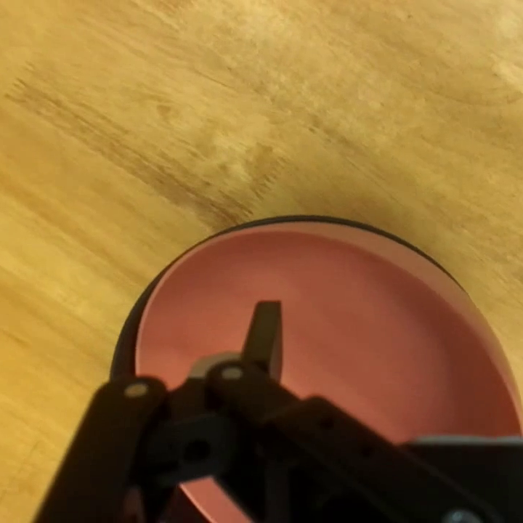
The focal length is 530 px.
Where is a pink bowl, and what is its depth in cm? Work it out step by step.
Position in the image: (391, 346)
Opposite edges: (158, 281), (507, 365)
Size in the image = sqrt((507 - 158)^2 + (365 - 281)^2) = 359 px
Actual size ≈ 15.0 cm
Distance from the camera = focal length * actual size / size in the image = 530 * 15.0 / 359 = 22.1 cm
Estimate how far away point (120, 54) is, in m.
0.270
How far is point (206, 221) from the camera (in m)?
0.285
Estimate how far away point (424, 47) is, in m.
0.270
